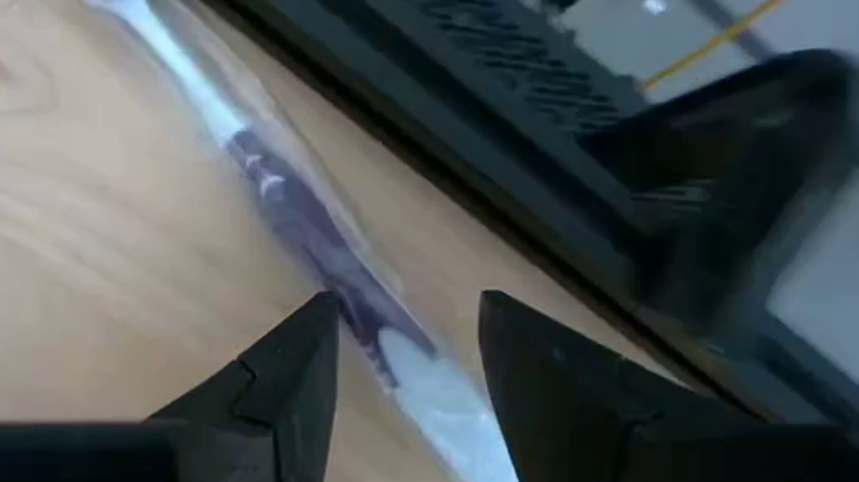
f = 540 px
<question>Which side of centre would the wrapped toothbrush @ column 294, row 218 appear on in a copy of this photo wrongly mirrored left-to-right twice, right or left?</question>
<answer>left</answer>
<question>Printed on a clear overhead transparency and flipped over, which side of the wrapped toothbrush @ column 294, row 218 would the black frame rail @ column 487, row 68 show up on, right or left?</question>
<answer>left</answer>
